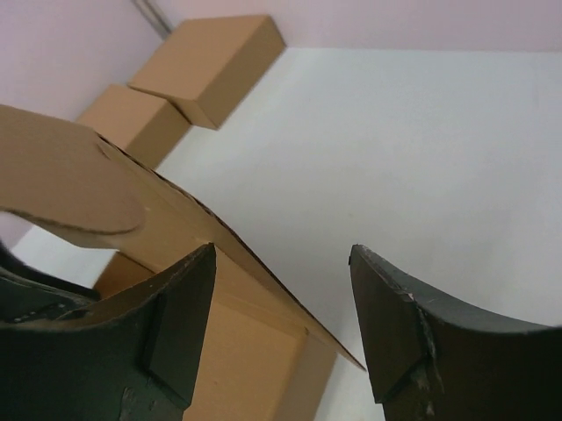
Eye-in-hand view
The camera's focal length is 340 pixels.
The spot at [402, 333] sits 3.4 inches from the camera.
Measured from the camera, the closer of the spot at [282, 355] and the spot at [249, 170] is the spot at [282, 355].
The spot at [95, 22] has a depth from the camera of 26.0 inches.
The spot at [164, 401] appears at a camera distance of 3.5 inches.
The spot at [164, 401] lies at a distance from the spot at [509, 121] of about 13.8 inches.
